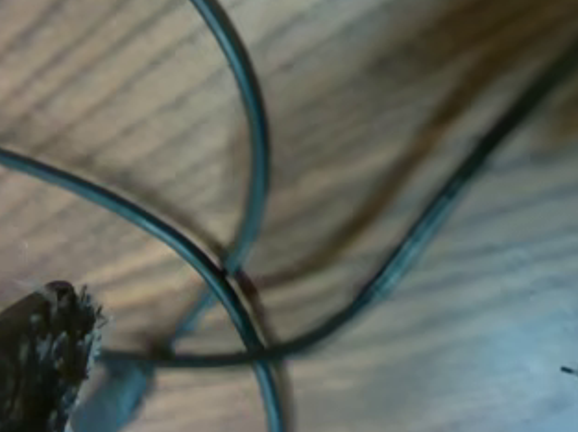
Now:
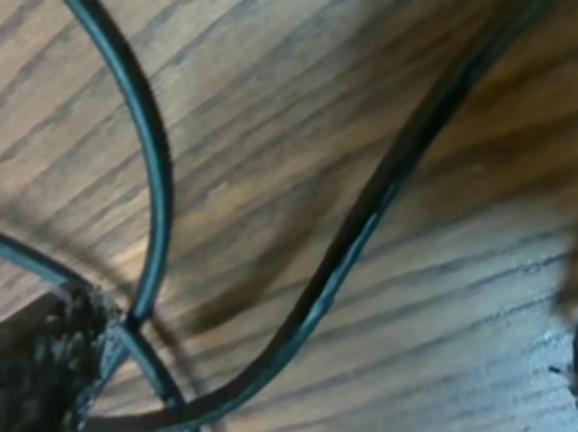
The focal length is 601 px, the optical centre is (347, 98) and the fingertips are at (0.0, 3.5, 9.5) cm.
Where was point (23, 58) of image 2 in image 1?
[151, 53]
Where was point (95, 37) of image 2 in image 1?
[221, 43]
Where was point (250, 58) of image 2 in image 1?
[350, 71]
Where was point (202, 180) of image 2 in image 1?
[295, 166]
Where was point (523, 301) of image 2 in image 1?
[554, 282]
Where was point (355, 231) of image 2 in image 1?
[420, 215]
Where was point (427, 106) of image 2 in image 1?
[490, 122]
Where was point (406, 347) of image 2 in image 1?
[452, 313]
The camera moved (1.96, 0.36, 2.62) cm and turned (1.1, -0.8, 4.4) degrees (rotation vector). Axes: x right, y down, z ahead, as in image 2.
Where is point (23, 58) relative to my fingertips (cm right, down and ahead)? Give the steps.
Match in image 1: (151, 53)
Lens distortion: small
Corrected for the turn = (151, 53) rotated by (-1.1, 0.8, -4.4) degrees = (158, 80)
Parallax in x = 158 - 23 = 135 px
Pixels from centre = 158 - 347 = -189 px
Depth = (focal length × move right - pixels from centre × move ahead) / parallax = (601 × 1.96 - (-189) × 2.62) / 135 = (1177.96 - (-495.18)) / 135 = 1673.14 / 135 = 12.4 cm
Right of the camera = (x - centre x) × depth / focal length = (23 - 347) × 12.4 / 601 = -6.7 cm
Down from the camera = (y - centre y) × depth / focal length = (58 - 98) × 12.4 / 601 = -0.8 cm
From the fingertips = (right, down, depth) - fingertips = (-6.7, -0.8, 12.4) - (0.0, 3.5, 9.5) = (-6.7, -4.3, 2.9) cm
Between the fingers? no
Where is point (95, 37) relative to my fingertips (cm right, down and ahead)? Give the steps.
Match in image 1: (221, 43)
Lens distortion: small
Corrected for the turn = (221, 43) rotated by (-1.1, 0.8, -4.4) degrees = (227, 64)
Parallax in x = 227 - 95 = 132 px
Pixels from centre = 227 - 347 = -120 px
Depth = (focal length × move right - pixels from centre × move ahead) / parallax = (601 × 1.96 - (-120) × 2.62) / 132 = (1177.96 - (-314.4)) / 132 = 1492.36 / 132 = 11.3 cm
Right of the camera = (x - centre x) × depth / focal length = (95 - 347) × 11.3 / 601 = -4.7 cm
Down from the camera = (y - centre y) × depth / focal length = (37 - 98) × 11.3 / 601 = -1.1 cm
From the fingertips = (right, down, depth) - fingertips = (-4.7, -1.1, 11.3) - (0.0, 3.5, 9.5) = (-4.7, -4.6, 1.8) cm
Between the fingers? no
